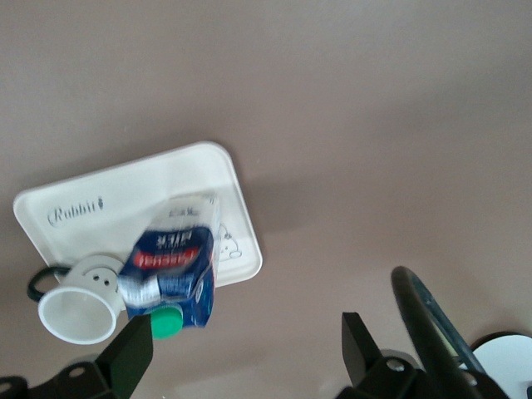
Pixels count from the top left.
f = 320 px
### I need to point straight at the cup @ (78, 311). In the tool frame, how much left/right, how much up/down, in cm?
Go 25.7 centimetres left and 13.1 centimetres down.

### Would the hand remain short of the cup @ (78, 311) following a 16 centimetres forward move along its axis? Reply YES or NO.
YES

